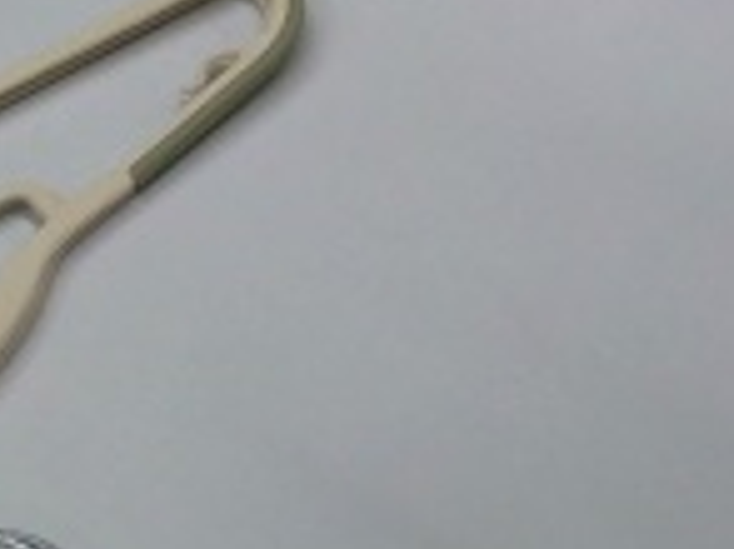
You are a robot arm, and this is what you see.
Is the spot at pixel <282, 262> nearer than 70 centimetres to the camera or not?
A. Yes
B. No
A
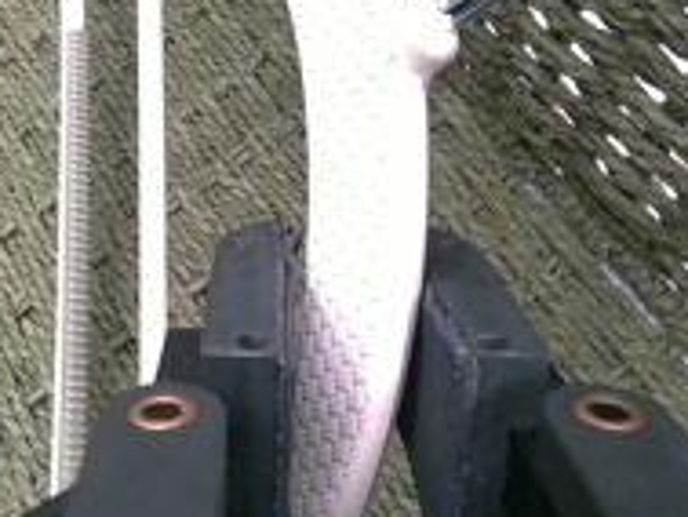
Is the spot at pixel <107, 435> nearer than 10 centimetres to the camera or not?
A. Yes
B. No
A
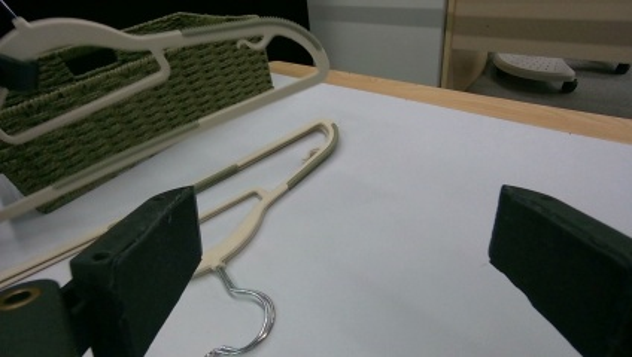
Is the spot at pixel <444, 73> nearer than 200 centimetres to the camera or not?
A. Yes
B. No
A
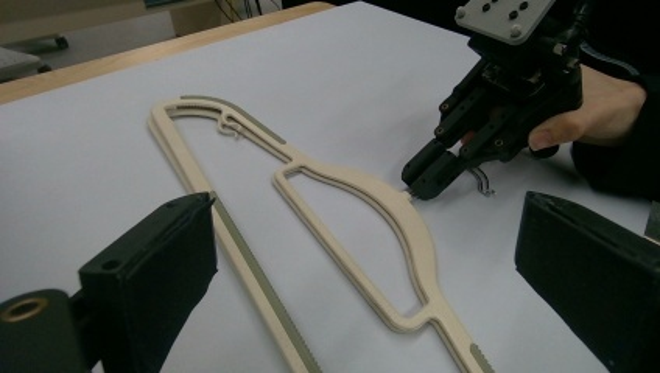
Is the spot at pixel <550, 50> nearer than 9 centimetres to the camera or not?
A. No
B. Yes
A
